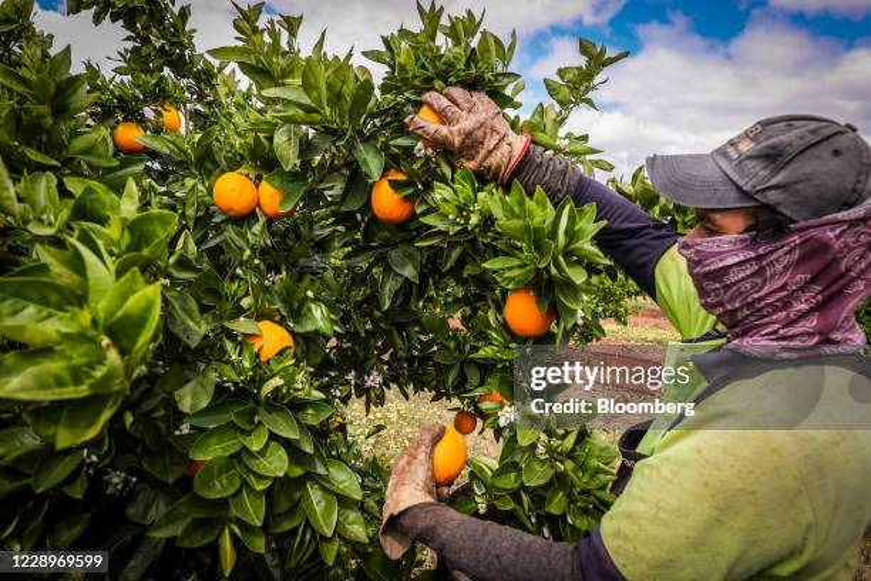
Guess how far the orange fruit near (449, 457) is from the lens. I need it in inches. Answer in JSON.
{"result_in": 31.4}
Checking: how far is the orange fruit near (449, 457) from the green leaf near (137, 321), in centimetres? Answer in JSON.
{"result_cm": 46.5}
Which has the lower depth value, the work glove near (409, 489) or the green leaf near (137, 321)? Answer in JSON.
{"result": "green leaf"}
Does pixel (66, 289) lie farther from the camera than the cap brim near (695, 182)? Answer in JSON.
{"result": false}
